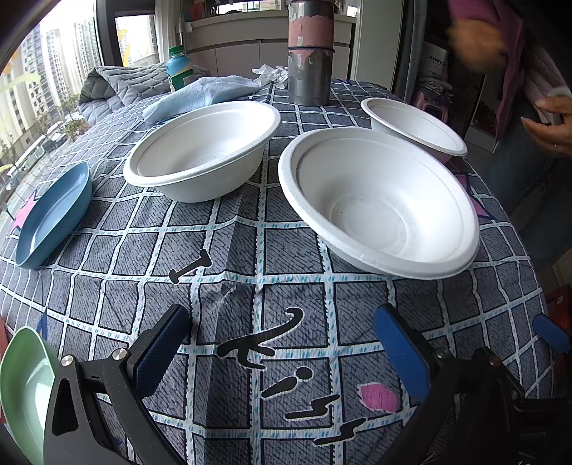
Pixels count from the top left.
Would point (197,418) be farther from the viewpoint than point (376,311)?
Answer: no
Point (373,290) nearer to the lens than point (400,150)?
Answer: yes
please estimate depth for point (312,120)
Use mm. Just the number.
Answer: 240
